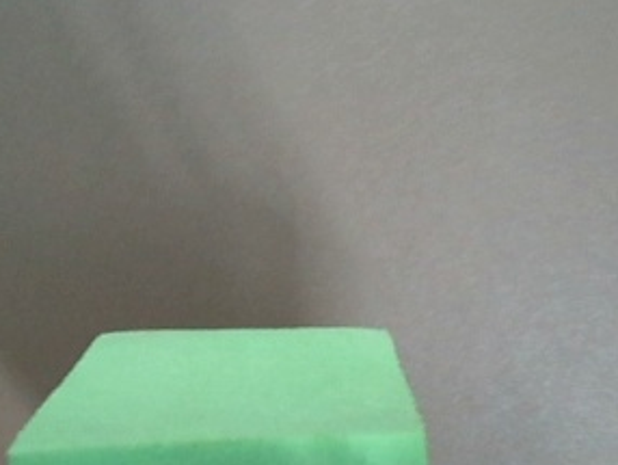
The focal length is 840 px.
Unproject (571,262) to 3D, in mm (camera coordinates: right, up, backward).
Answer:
(66, -8, -213)

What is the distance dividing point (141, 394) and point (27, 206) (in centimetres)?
9.6

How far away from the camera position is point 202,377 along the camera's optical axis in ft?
0.463

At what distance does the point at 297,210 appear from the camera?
0.694ft

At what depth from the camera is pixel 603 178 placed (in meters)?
0.211

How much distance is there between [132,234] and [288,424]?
0.106 meters

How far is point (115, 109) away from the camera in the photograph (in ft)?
0.683

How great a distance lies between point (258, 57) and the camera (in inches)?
8.14

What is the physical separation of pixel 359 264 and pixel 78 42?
0.289 feet

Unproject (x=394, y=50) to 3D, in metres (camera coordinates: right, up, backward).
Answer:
(0.020, 0.043, -0.207)

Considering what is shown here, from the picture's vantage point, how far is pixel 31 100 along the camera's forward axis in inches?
8.19

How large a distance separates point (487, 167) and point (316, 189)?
4.2cm

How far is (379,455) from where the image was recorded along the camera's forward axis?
11.6 cm

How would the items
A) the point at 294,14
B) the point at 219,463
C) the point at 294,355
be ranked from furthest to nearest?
the point at 294,14 > the point at 294,355 > the point at 219,463

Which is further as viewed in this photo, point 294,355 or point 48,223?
point 48,223

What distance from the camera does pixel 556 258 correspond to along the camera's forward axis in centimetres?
21.3

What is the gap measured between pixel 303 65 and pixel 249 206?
3.7 centimetres

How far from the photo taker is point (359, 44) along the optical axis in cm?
20.6

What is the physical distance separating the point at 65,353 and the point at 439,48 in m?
0.122

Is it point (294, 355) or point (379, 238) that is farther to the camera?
point (379, 238)

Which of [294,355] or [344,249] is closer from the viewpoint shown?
[294,355]

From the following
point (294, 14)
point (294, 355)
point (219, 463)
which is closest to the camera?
point (219, 463)

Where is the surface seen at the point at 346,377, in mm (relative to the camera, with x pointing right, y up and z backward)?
(6, -25, -140)
